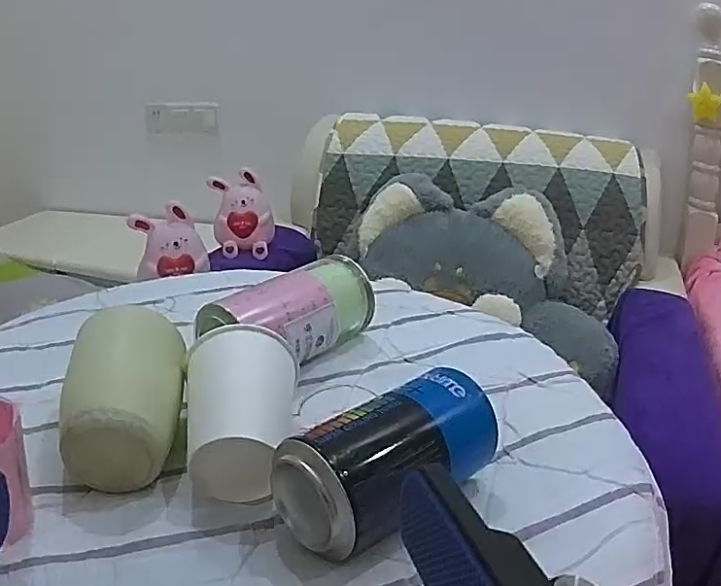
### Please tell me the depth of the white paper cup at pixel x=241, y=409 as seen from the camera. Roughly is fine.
31 centimeters

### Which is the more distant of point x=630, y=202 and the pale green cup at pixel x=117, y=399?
point x=630, y=202

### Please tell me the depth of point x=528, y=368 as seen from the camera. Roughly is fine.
46 centimeters

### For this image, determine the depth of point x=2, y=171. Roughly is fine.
188 centimeters

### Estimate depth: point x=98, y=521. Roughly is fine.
29 centimeters

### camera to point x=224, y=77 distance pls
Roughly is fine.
145 centimeters

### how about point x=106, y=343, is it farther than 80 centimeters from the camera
no

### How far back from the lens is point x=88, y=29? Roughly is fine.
153 centimeters

